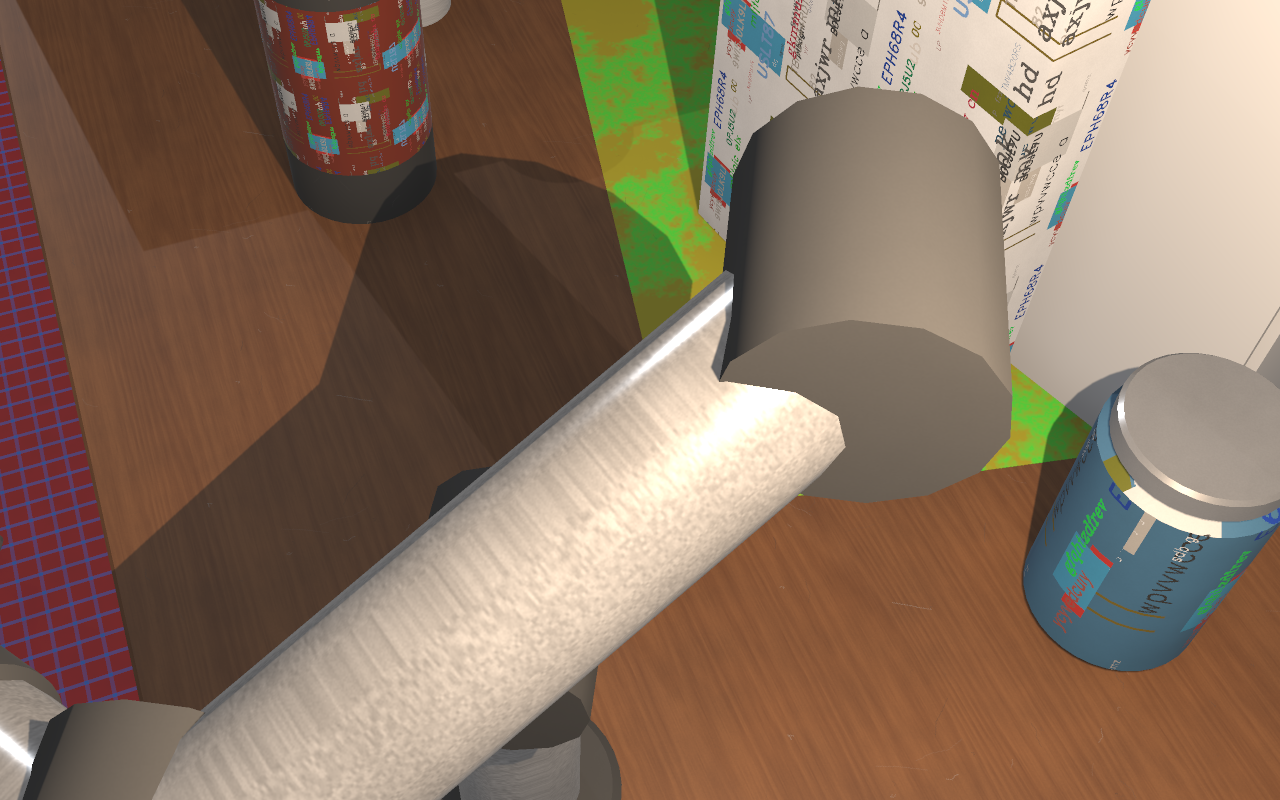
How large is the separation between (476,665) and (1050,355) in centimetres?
54.0

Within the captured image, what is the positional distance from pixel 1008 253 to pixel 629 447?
396mm

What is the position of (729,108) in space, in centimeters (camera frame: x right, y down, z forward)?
(4.9, -16.1, 77.3)

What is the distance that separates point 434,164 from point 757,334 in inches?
23.50

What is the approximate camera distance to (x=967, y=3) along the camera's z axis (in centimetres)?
57.7

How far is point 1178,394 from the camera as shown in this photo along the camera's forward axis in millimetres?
598

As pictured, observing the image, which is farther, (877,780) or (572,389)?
(572,389)

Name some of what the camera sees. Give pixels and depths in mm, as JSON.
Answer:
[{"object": "jar", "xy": [1159, 512], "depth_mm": 583}]

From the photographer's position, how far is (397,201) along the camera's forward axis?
0.838 meters

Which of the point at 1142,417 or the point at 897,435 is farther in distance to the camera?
the point at 1142,417

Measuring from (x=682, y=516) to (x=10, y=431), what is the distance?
68.91 inches

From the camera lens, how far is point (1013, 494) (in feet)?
2.440

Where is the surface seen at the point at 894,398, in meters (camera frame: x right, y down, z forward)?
(0.055, 0.000, 0.303)

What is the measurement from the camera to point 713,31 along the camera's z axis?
0.964 m

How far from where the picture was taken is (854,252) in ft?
0.971

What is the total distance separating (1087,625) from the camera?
659 millimetres

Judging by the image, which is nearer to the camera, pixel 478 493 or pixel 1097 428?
pixel 478 493

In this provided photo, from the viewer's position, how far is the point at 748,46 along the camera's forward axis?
2.392 ft
